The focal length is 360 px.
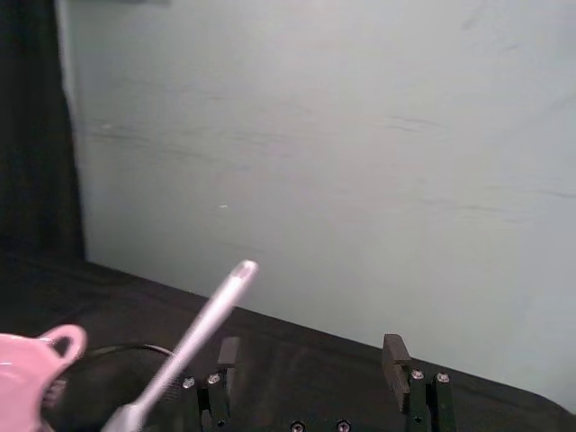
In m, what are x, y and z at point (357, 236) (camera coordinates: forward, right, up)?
(0.736, 0.145, -0.040)

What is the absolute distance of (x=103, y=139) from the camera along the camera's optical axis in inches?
33.34

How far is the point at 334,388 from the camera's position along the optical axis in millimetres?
391

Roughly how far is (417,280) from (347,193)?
230mm

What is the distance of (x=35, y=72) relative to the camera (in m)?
0.766

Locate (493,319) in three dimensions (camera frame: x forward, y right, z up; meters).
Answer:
(0.709, 0.415, -0.208)

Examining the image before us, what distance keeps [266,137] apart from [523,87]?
0.459 metres

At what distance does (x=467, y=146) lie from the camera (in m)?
0.628

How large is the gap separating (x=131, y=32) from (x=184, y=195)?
0.363 m

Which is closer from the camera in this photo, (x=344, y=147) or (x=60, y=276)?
(x=60, y=276)

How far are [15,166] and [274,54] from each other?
25.06 inches

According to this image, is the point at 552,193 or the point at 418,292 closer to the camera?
the point at 552,193

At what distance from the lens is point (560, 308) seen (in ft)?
2.185

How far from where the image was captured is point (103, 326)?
0.438m

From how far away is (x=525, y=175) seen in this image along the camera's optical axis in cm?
61.5

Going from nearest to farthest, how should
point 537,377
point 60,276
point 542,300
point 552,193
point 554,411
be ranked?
point 554,411, point 60,276, point 552,193, point 542,300, point 537,377

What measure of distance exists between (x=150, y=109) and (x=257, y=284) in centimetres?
46.8

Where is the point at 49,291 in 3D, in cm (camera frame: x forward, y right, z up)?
(48.7, -33.0, -10.3)

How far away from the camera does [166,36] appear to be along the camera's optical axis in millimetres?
730

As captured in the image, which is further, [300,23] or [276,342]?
[300,23]

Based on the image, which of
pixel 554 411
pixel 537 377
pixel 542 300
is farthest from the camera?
pixel 537 377

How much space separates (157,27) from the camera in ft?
2.392

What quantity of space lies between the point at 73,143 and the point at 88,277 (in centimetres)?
46.3
